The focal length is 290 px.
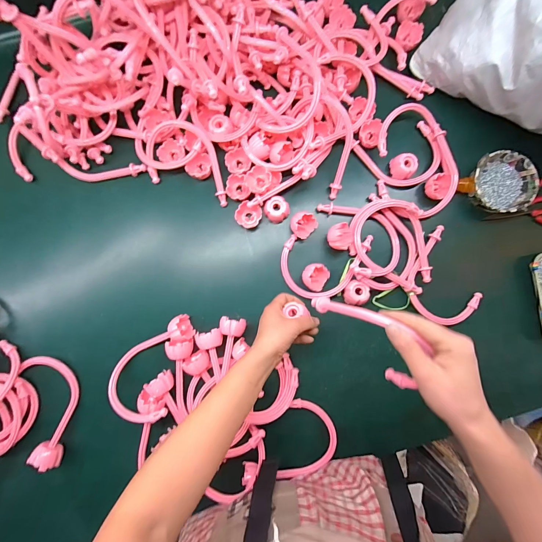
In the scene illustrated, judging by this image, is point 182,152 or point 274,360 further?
point 182,152

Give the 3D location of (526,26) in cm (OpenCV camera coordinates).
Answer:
(39.7, -38.1, 45.3)

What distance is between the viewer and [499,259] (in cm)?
60.1

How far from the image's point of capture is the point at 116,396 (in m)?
0.533

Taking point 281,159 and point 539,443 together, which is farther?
point 539,443

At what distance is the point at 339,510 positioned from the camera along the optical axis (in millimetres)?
400

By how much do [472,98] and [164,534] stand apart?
32.11 inches

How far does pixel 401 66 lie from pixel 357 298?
466 millimetres

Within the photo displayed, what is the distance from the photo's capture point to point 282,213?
0.556 m

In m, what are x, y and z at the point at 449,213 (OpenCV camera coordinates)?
(0.365, -0.118, 0.596)

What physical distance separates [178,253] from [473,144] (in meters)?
0.689

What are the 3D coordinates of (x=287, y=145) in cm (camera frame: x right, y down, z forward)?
(3.2, -24.1, 56.2)

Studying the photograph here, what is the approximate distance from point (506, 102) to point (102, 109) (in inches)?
29.25

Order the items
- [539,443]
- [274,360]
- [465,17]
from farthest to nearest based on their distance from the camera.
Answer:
[539,443], [465,17], [274,360]

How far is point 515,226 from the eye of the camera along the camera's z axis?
0.582 m

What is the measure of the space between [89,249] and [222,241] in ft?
0.851

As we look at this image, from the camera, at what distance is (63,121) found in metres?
0.563

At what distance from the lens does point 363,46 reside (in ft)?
1.863

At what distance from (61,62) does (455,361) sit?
75.3 centimetres

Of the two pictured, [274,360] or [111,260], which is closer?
[274,360]

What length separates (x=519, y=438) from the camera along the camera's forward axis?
87.5 cm

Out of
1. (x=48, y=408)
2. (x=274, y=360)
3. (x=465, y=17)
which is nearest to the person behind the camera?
(x=274, y=360)

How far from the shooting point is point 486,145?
0.643 m
